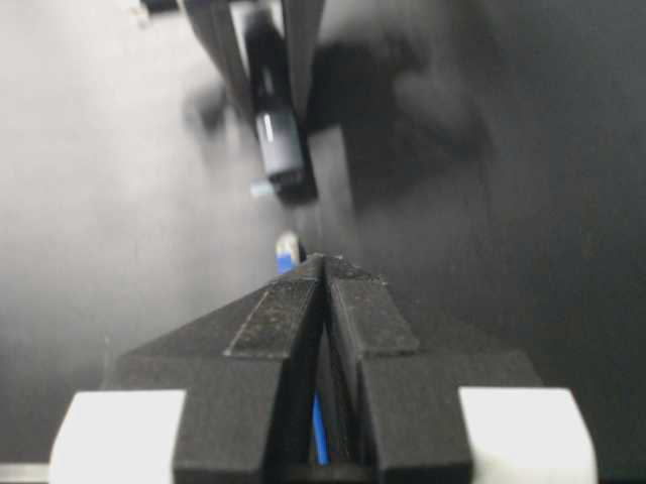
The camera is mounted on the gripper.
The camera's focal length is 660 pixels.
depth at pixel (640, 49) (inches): 15
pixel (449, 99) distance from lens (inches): 15
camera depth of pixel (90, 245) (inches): 15
